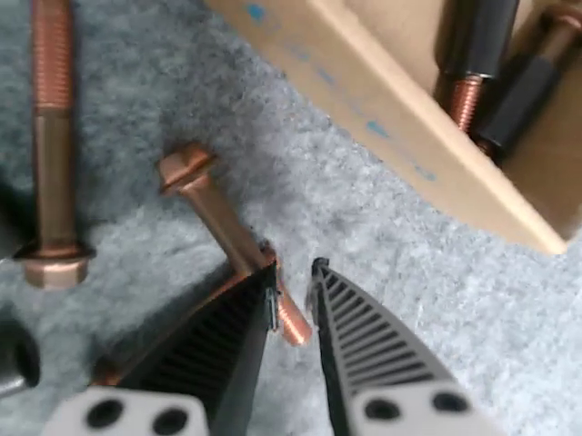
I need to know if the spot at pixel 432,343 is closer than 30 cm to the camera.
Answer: yes
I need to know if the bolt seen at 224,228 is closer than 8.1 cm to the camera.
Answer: no
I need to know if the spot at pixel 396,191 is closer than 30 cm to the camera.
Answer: yes
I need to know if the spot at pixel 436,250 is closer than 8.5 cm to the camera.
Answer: no
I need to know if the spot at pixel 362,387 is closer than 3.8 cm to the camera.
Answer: no
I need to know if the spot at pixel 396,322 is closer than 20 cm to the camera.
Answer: yes
